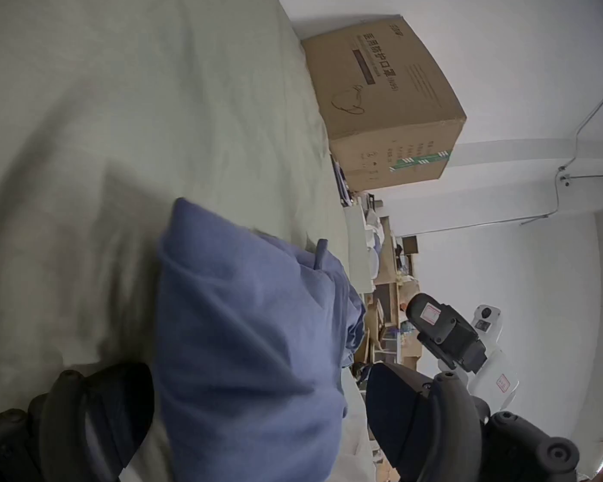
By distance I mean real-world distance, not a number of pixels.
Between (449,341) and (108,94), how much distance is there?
13.49 inches

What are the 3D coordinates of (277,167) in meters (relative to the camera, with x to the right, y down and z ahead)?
(-0.023, -0.077, 0.250)

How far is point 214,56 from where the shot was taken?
157 mm

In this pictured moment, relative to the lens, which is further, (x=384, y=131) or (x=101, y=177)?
(x=384, y=131)

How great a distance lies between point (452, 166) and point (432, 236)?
0.954 metres

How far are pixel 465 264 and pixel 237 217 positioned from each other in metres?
3.451

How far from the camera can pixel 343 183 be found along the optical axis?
2.635ft

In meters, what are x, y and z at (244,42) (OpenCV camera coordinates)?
(-0.057, -0.240, 0.226)

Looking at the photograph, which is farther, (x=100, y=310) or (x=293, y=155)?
(x=293, y=155)

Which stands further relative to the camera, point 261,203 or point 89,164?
point 261,203

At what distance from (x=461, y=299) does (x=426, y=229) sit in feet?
3.382

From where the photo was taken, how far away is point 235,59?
0.192 m

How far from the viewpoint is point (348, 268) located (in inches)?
27.85

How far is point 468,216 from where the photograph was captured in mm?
2768

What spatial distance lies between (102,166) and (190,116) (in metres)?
0.072

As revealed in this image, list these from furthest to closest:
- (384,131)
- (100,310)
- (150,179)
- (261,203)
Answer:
(384,131) → (261,203) → (150,179) → (100,310)

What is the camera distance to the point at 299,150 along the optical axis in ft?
1.152

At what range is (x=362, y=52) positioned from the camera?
2.548 feet

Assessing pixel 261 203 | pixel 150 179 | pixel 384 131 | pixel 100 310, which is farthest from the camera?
pixel 384 131

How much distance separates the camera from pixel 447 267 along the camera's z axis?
284.7 cm

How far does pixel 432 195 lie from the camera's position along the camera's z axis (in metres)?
2.933

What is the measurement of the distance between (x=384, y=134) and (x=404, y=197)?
2.493 meters

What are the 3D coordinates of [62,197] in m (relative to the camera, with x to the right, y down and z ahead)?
(-0.074, -0.015, 0.051)
